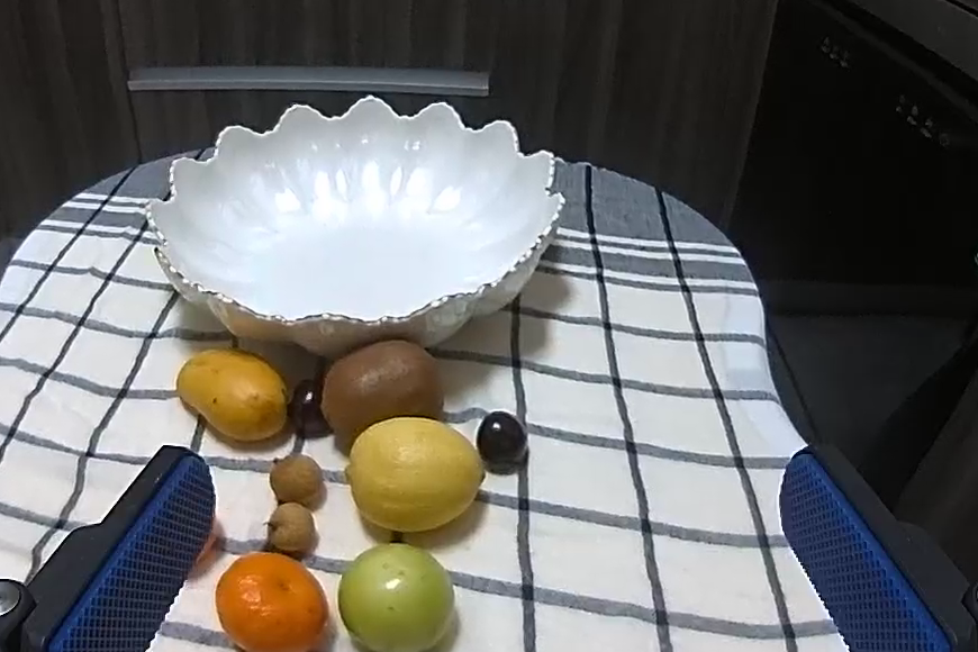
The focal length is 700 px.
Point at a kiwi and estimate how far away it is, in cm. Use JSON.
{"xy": [381, 382], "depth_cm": 33.7}
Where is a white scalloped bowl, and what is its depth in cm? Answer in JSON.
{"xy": [358, 240], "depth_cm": 52.0}
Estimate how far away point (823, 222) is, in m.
0.751
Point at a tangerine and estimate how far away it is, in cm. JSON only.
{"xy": [272, 605], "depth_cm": 23.3}
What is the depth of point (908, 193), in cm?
56.4
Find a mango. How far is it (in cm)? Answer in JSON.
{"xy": [233, 395], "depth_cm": 33.7}
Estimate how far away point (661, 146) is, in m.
1.038
